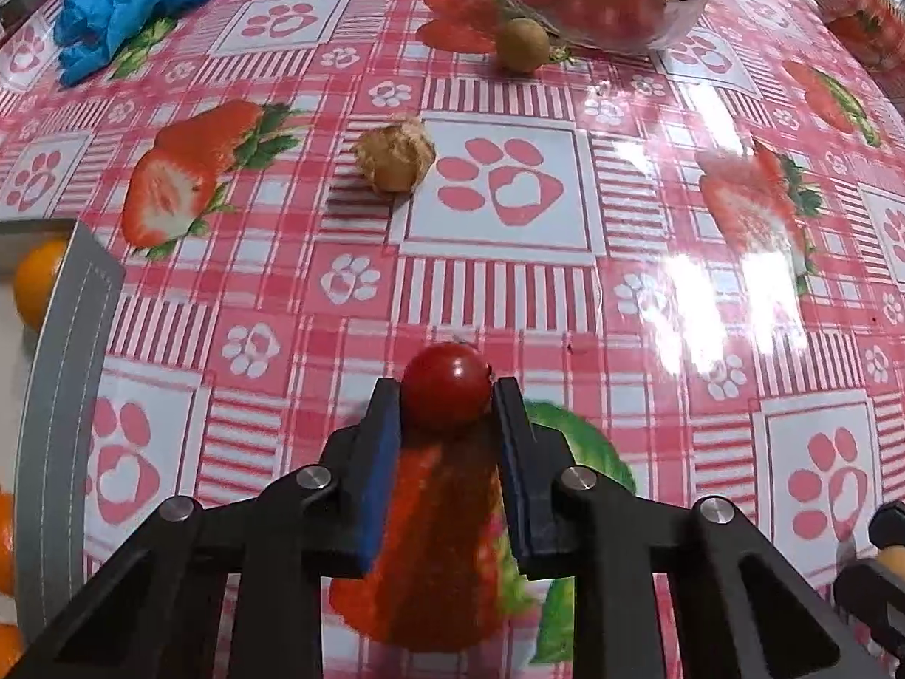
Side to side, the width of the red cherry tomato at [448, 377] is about 2.4 cm.
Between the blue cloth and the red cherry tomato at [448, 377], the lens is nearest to the red cherry tomato.
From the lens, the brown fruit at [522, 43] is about 18.9 cm away.
